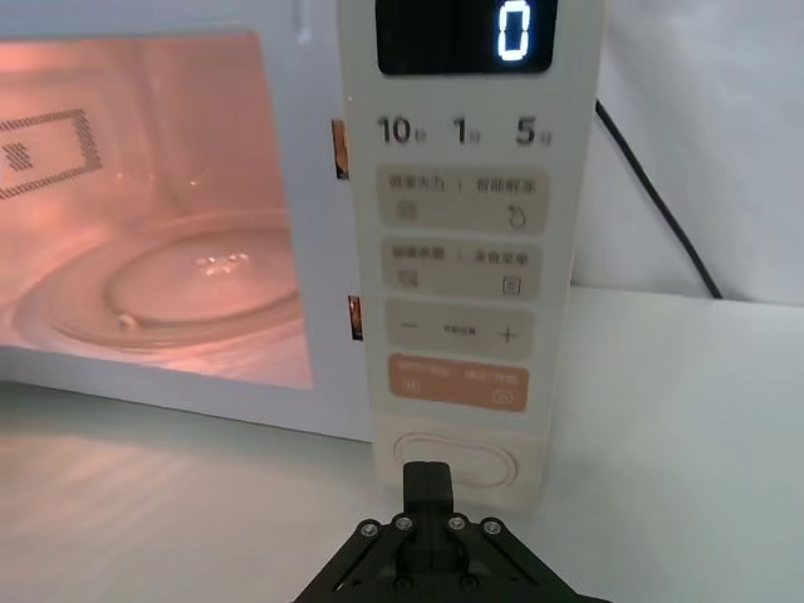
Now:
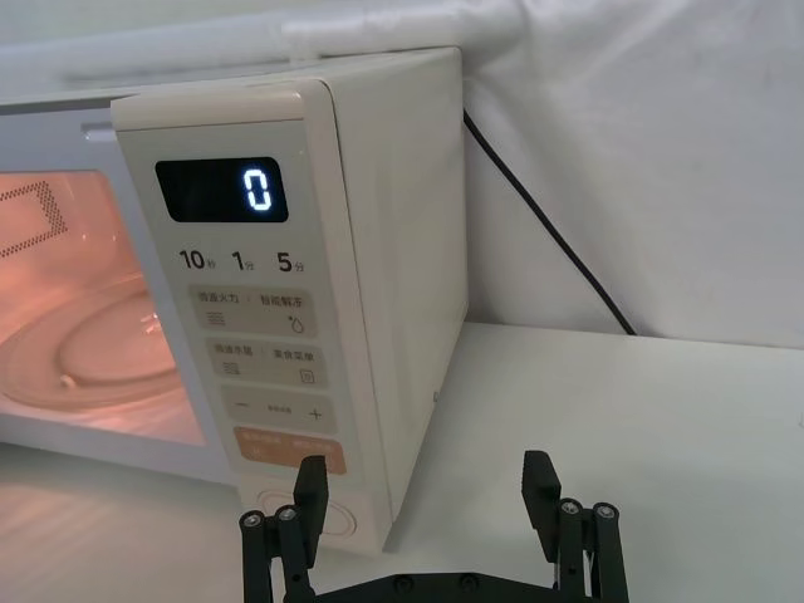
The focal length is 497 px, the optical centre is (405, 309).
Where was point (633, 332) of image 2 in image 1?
[720, 295]
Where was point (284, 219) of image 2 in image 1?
[544, 69]
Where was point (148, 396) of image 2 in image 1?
[228, 338]
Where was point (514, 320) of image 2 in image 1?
[594, 282]
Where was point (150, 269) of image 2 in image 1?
[328, 145]
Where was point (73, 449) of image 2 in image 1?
[141, 395]
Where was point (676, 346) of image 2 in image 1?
[772, 309]
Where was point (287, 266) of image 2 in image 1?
[527, 137]
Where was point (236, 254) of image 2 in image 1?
[460, 121]
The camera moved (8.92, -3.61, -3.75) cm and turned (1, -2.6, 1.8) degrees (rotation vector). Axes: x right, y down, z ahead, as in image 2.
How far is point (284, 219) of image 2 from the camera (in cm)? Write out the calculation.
Match in image 1: (544, 69)
Lens distortion: small
Corrected for the turn = (544, 69) rotated by (-1, 2.6, -1.8) degrees = (560, 72)
Disparity in x = 560 − 284 = 276 px
Pixels from centre = 560 − 405 = 155 px
Depth = (focal length × move right − pixels from centre × move ahead) ÷ disparity = (497 × 8.92 − 155 × (-3.75)) ÷ 276 = (4433.24 − (-581.25)) ÷ 276 = 5014.49 ÷ 276 = 18.2 cm
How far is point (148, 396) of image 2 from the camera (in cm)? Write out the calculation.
Match in image 1: (228, 338)
Lens distortion: small
Corrected for the turn = (228, 338) rotated by (-1, 2.6, -1.8) degrees = (254, 351)
Disparity in x = 254 − 148 = 106 px
Pixels from centre = 254 − 405 = -151 px
Depth = (focal length × move right − pixels from centre × move ahead) ÷ disparity = (497 × 8.92 − (-151) × (-3.75)) ÷ 106 = (4433.24 − 566.25) ÷ 106 = 3866.99 ÷ 106 = 36.5 cm
